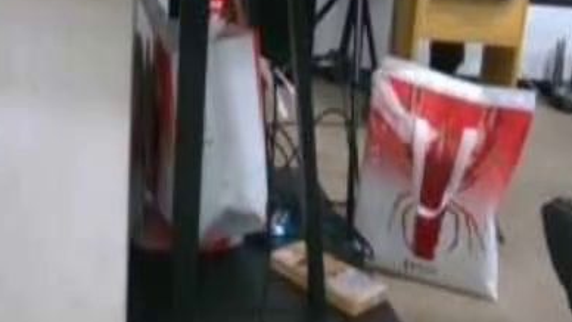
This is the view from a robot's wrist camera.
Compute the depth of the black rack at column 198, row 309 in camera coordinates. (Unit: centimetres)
about 109 centimeters
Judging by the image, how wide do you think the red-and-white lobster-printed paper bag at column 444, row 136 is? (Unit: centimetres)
about 26 centimeters
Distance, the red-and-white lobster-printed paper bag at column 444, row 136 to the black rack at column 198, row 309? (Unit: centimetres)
about 57 centimeters
